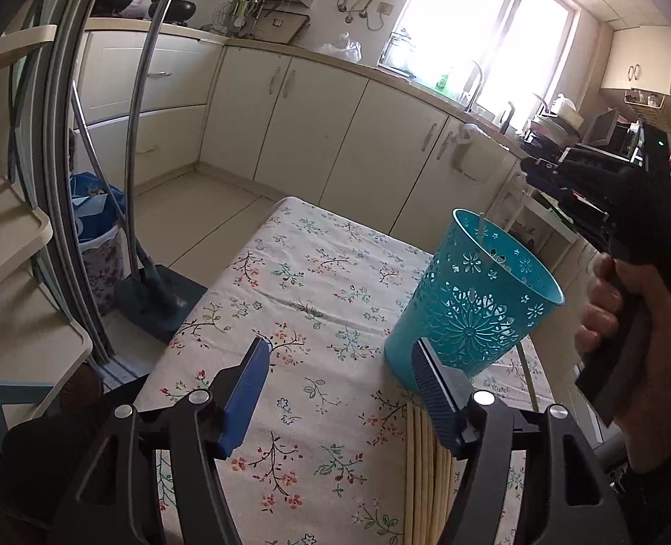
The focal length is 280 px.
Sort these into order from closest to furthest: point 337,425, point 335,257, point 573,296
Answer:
point 337,425 → point 335,257 → point 573,296

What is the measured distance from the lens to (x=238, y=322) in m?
0.244

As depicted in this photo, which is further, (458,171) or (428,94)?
(458,171)

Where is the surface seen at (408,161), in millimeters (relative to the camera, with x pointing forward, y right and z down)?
(1122, 319, -490)

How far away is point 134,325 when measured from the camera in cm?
59.7

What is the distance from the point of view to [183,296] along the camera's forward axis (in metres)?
0.721

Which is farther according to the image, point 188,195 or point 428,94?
point 188,195

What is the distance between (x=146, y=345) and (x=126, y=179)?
43.4 cm

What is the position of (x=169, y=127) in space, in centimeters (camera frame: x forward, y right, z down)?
(95.9, -75.4, -65.8)

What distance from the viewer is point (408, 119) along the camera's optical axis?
1021 mm

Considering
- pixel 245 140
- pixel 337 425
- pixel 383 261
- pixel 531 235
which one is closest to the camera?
pixel 337 425

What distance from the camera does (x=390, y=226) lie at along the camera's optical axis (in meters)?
1.309

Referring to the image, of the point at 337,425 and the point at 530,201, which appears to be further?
the point at 530,201

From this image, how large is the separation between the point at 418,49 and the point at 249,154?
1.221m

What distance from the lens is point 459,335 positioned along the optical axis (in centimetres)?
20.1

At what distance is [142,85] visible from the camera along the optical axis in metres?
0.269

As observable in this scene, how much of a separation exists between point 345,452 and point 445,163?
3.900ft

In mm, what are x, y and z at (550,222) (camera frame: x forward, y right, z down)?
(850, 865, -201)

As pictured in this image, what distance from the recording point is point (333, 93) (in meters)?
1.023

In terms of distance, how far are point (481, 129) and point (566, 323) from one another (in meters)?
0.879

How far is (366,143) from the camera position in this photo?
1.121 metres

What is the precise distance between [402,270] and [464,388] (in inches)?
14.22

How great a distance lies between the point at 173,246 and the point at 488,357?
3.351ft
